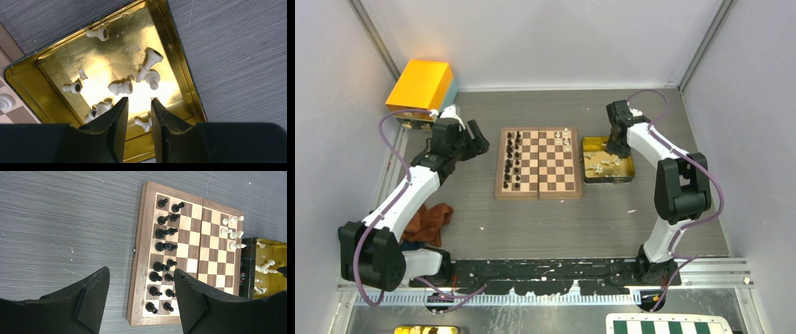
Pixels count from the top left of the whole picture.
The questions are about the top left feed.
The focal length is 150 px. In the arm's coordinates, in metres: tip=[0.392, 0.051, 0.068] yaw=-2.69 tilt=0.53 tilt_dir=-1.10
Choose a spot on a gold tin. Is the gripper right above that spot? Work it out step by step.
Gold tin: at (23, 85)
Going straight down, the gripper lands at: (139, 83)
Offset right in the picture ≈ -0.124 m
Offset up in the picture ≈ 0.012 m
Picture right, in the arm's axes = (cos(yaw), sin(yaw)) = (cos(-2.69), sin(-2.69)) = (-0.900, -0.436)
Picture up, in the arm's axes = (-sin(yaw), cos(yaw)) = (0.436, -0.900)
Move = offset right × picture right + offset up × picture up = -0.124 × (-0.900, -0.436) + 0.012 × (0.436, -0.900) = (0.117, 0.043) m
Goal = tip + move = (0.392, 0.051) + (0.117, 0.043) = (0.509, 0.094) m
Length of the move = √(0.117² + 0.043²) = 0.125 m
Lined up (within 0.02 m)? 0.125 ≥ 0.02, so no
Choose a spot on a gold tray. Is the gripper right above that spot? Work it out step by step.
Gold tray: at (186, 85)
Going straight down, the gripper lands at: (139, 83)
Offset right in the picture ≈ 0.064 m
Offset up in the picture ≈ -0.002 m
Picture right, in the arm's axes = (cos(yaw), sin(yaw)) = (cos(-2.69), sin(-2.69)) = (-0.900, -0.436)
Picture up, in the arm's axes = (-sin(yaw), cos(yaw)) = (0.436, -0.900)
Move = offset right × picture right + offset up × picture up = 0.064 × (-0.900, -0.436) + (-0.002) × (0.436, -0.900) = (-0.058, -0.026) m
Goal = tip + move = (0.392, 0.051) + (-0.058, -0.026) = (0.334, 0.025) m
Length of the move = √((-0.058)² + (-0.026)²) = 0.064 m
Lined up (within 0.02 m)? 0.064 ≥ 0.02, so no
